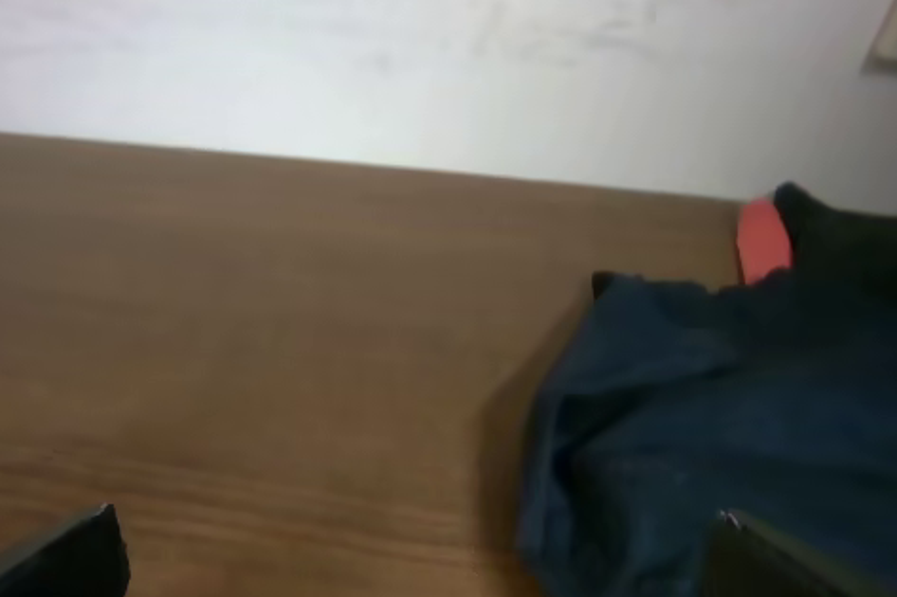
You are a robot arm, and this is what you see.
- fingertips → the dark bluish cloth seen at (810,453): 11.0 in
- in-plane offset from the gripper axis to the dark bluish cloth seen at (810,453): right by 7.5 in, then down by 4.4 in
